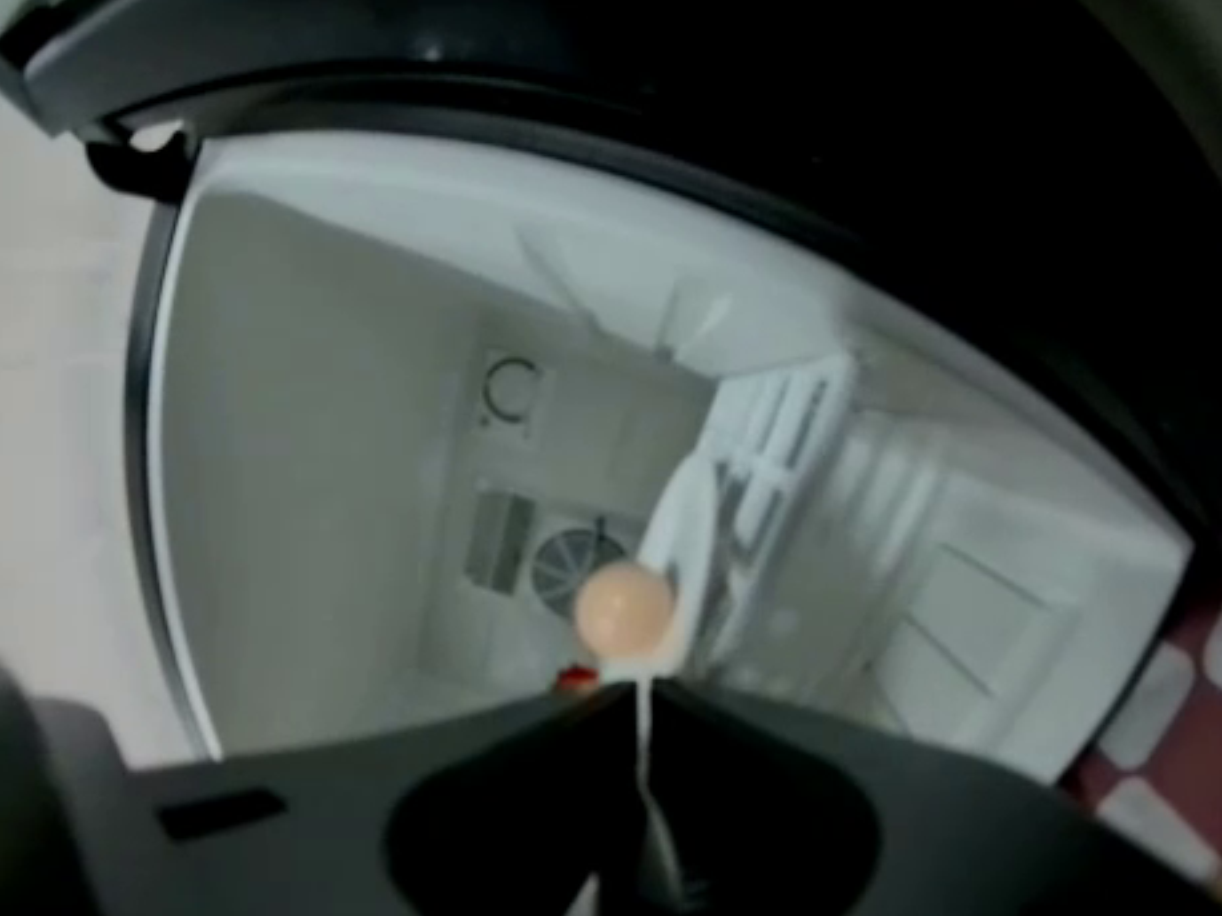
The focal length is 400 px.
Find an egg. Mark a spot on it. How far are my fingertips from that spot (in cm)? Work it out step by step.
Where the fingertips would meet: at (612, 678), depth ≈ 10.7 cm
Egg: at (624, 605), depth ≈ 15.0 cm
Forward = object depth − fingertip depth = 15.0 − 10.7 = 4.3 cm
Right of the fingertips ≈ 0.2 cm
Down from the fingertips ≈ -0.9 cm
Straight-line distance = √(forward² + right² + down²) = √(4.3² + 0.2² + (-0.9)²) = 4.4 cm
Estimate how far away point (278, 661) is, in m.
0.156
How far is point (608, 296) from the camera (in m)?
0.123
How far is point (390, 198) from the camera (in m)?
0.077
